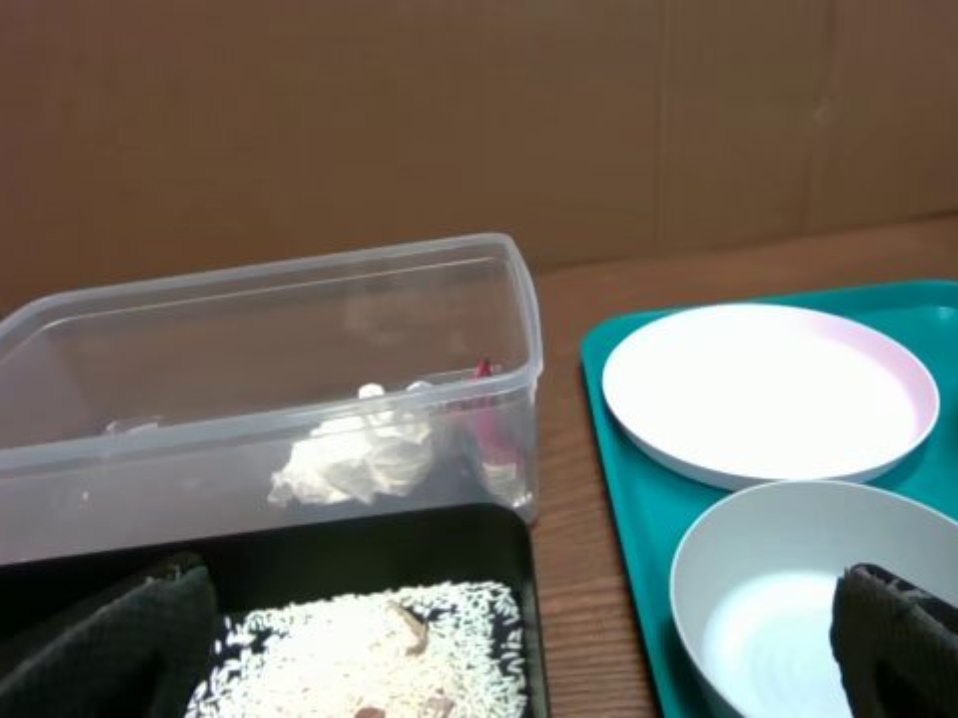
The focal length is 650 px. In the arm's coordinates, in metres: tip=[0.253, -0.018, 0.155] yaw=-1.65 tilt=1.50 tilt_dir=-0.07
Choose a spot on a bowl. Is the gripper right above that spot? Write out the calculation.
Bowl: at (775, 541)
Spot straight below the gripper: below the image
Gap right in the image ≈ 0.093 m
Gap up in the image ≈ 0.132 m
Image right, in the arm's axes = (cos(yaw), sin(yaw)) = (cos(-1.65), sin(-1.65)) = (-0.079, -0.997)
Image up, in the arm's axes = (-sin(yaw), cos(yaw)) = (0.997, -0.079)
Move = gap right * image right + gap up * image up = 0.093 * (-0.079, -0.997) + 0.132 * (0.997, -0.079) = (0.124, -0.103) m
New position = tip + move = (0.253, -0.018) + (0.124, -0.103) = (0.377, -0.121) m
Length of the move = sqrt(0.124^2 + (-0.103)^2) = 0.161 m
Lined up (within 0.02 m)? 0.161 >= 0.02, so no
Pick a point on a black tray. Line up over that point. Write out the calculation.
Black tray: at (296, 565)
Spot straight below the gripper: below the image
Gap right in the image ≈ -0.115 m
Gap up in the image ≈ 0.138 m
Image right, in the arm's axes = (cos(yaw), sin(yaw)) = (cos(-1.65), sin(-1.65)) = (-0.079, -0.997)
Image up, in the arm's axes = (-sin(yaw), cos(yaw)) = (0.997, -0.079)
Move = gap right * image right + gap up * image up = -0.115 * (-0.079, -0.997) + 0.138 * (0.997, -0.079) = (0.147, 0.104) m
New position = tip + move = (0.253, -0.018) + (0.147, 0.104) = (0.400, 0.086) m
Length of the move = sqrt(0.147^2 + 0.104^2) = 0.180 m
Lined up before the move (within 0.02 m)? 0.180 >= 0.02, so no
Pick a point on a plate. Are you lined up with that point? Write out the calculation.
Plate: at (761, 391)
Spot straight below the gripper: below the image
Gap right in the image ≈ 0.131 m
Gap up in the image ≈ 0.270 m
Image right, in the arm's axes = (cos(yaw), sin(yaw)) = (cos(-1.65), sin(-1.65)) = (-0.079, -0.997)
Image up, in the arm's axes = (-sin(yaw), cos(yaw)) = (0.997, -0.079)
Move = gap right * image right + gap up * image up = 0.131 * (-0.079, -0.997) + 0.270 * (0.997, -0.079) = (0.259, -0.152) m
New position = tip + move = (0.253, -0.018) + (0.259, -0.152) = (0.512, -0.170) m
Length of the move = sqrt(0.259^2 + (-0.152)^2) = 0.300 m
Lined up (within 0.02 m)? 0.300 >= 0.02, so no
